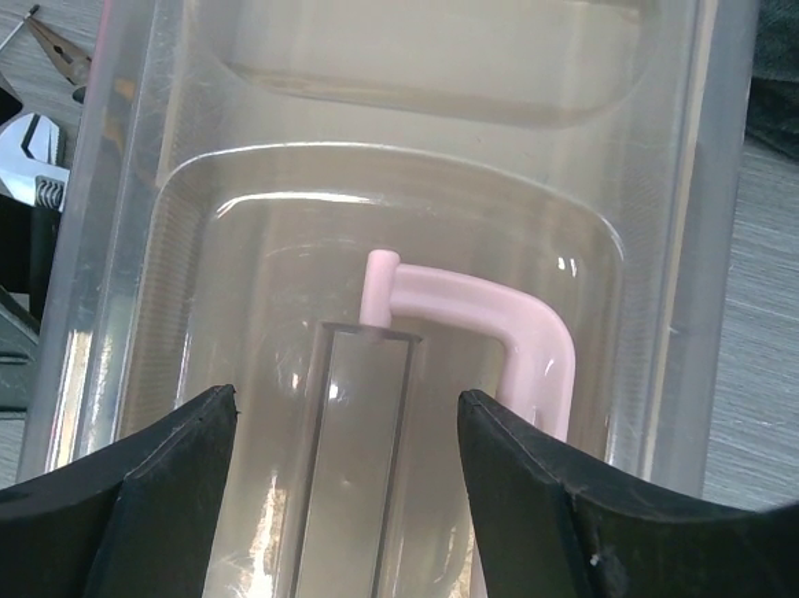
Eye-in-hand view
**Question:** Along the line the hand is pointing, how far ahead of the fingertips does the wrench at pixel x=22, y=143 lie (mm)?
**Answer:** 250

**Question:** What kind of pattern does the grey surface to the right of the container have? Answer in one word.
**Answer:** woodgrain

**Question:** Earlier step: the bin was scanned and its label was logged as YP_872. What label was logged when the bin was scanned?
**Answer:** The bin's label was logged as YP_872.

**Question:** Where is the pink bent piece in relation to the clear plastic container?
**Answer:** inside the container

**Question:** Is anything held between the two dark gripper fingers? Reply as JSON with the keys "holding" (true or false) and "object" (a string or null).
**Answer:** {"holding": false, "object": null}

